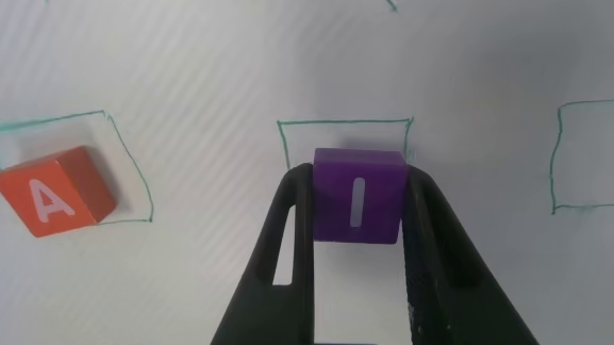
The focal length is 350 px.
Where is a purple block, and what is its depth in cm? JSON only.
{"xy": [358, 176], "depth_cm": 10.9}
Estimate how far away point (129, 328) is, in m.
0.184
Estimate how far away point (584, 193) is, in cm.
15.0
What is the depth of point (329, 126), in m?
0.137
